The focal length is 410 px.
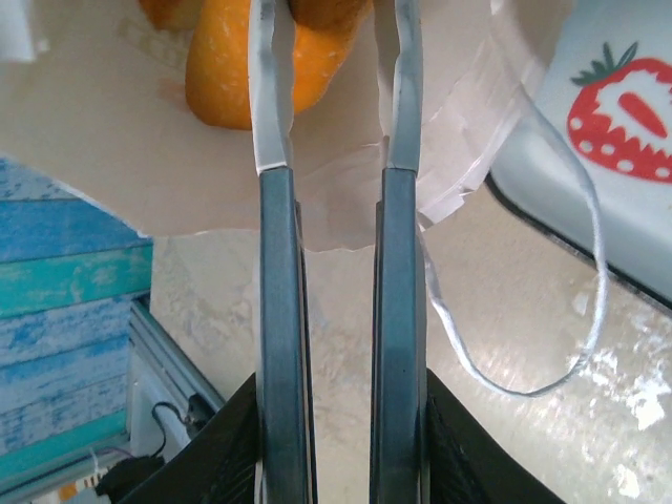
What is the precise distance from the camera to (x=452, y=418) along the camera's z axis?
0.223ft

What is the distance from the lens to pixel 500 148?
0.705 feet

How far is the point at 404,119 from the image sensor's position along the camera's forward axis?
0.087 metres

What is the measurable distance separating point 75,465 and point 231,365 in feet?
1.498

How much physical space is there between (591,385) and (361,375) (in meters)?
0.160

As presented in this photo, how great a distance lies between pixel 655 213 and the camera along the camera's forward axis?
0.590ft

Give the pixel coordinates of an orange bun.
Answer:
(221, 74)

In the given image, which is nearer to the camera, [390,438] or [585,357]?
[390,438]

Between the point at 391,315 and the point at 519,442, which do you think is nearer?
the point at 391,315

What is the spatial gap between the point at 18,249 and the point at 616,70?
24.69 inches

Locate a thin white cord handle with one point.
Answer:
(605, 284)

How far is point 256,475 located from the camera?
7.6cm

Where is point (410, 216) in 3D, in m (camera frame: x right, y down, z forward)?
(0.015, -0.007, 0.082)

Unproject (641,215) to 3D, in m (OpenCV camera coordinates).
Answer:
(0.137, -0.015, 0.183)

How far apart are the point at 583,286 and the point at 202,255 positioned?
38.9 centimetres

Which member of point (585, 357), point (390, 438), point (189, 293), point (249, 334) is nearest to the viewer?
point (390, 438)

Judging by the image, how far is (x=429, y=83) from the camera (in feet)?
0.684

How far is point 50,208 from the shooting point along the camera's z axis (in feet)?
1.707

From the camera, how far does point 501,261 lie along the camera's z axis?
23.4 cm
